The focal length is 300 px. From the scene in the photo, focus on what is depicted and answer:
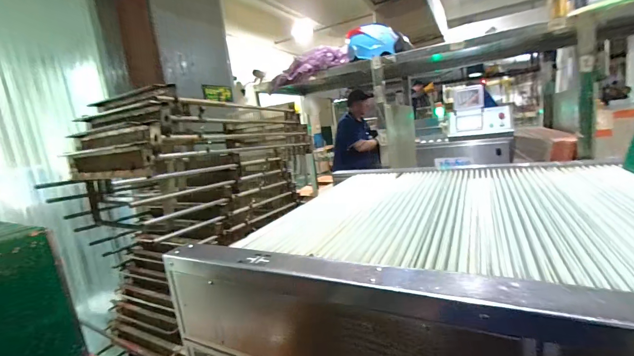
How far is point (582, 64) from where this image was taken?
36.08 inches

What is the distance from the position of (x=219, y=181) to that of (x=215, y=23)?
1.615 meters

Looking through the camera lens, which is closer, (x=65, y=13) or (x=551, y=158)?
(x=551, y=158)

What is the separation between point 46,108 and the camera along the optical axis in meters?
1.259

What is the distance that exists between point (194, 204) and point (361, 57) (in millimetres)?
893

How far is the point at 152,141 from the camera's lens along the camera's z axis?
70.5 cm

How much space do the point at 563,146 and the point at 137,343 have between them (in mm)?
1509

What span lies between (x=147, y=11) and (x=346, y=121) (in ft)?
5.444

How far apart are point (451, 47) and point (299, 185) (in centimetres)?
117.8

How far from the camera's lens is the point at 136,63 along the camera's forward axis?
161.6 centimetres

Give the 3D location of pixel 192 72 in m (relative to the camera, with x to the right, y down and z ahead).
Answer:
(-0.811, -0.687, 1.948)

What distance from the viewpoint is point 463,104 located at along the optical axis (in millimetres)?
2408

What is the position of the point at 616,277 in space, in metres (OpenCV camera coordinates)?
(0.351, 0.117, 0.352)

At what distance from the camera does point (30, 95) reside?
1.212 m

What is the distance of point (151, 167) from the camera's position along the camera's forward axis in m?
0.692

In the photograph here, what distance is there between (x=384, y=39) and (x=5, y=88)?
1485mm

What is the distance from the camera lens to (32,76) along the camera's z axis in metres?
1.224

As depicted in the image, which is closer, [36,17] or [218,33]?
[36,17]

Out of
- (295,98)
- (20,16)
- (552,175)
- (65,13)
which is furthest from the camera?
(295,98)

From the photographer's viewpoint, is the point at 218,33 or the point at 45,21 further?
the point at 218,33

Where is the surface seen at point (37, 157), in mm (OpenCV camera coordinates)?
(-1139, -84, 1225)

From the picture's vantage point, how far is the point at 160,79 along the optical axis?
1.800 m

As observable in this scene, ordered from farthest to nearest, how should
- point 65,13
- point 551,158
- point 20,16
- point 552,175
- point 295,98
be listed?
point 295,98 → point 65,13 → point 20,16 → point 551,158 → point 552,175
